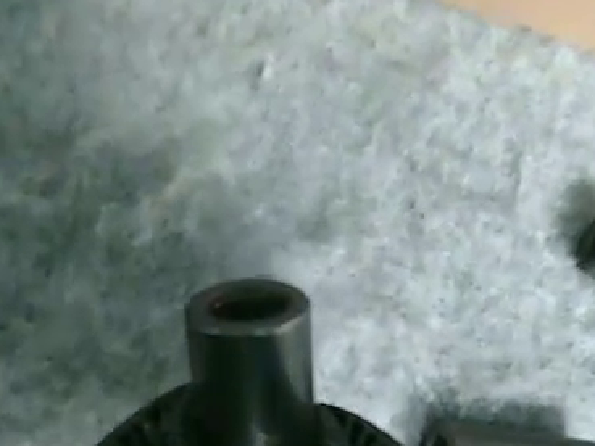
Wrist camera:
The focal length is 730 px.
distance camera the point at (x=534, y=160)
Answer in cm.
Roughly 16.7cm

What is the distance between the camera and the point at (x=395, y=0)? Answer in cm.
Roughly 16.7cm

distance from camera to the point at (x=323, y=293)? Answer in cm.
Roughly 15.0cm

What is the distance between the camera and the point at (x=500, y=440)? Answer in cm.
Roughly 14.0cm

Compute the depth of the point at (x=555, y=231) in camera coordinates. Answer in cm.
Roughly 16.5cm

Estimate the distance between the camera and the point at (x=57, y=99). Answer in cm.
Roughly 14.6cm

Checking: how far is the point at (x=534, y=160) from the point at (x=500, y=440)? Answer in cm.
Roughly 6.5cm

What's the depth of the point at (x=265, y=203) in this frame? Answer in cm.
Roughly 15.1cm

